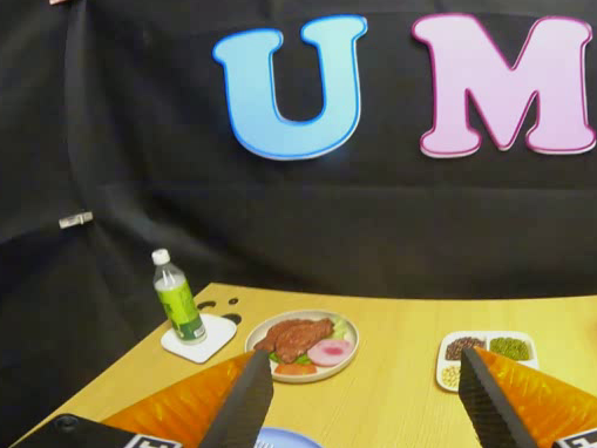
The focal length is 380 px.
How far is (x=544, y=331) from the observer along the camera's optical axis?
0.570 metres

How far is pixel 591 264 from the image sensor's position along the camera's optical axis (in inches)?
24.70

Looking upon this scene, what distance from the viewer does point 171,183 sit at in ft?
2.991

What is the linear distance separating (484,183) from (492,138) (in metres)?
0.099

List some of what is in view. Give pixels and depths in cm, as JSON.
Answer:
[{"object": "counter", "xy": [394, 436], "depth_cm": 42.8}]

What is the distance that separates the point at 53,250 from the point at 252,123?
699mm

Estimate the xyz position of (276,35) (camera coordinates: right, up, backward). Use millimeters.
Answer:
(-60, 425, -682)

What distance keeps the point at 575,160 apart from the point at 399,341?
515mm

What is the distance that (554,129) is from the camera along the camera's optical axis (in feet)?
1.854

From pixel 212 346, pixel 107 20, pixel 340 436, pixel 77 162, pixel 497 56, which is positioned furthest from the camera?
pixel 77 162

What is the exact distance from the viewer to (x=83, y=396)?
0.554 metres

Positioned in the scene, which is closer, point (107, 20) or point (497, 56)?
point (497, 56)

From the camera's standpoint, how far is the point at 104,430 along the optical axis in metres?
0.078

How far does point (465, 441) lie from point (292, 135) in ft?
2.221

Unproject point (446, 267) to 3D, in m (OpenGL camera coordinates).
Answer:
(0.302, -0.108, -0.749)

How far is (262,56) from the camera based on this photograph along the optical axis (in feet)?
2.329

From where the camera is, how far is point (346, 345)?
25.64 inches

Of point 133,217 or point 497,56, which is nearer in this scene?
point 497,56
